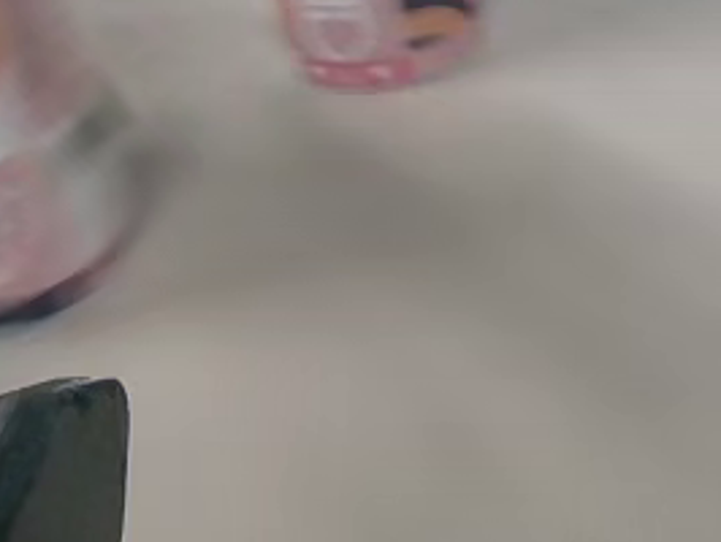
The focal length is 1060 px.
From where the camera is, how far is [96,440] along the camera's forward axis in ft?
0.294

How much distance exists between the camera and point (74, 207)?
0.271 m

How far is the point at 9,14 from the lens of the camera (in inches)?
9.54

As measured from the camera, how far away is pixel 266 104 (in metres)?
0.345

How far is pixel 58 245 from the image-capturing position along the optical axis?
0.886 feet

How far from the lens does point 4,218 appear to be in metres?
0.257

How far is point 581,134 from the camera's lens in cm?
29.6
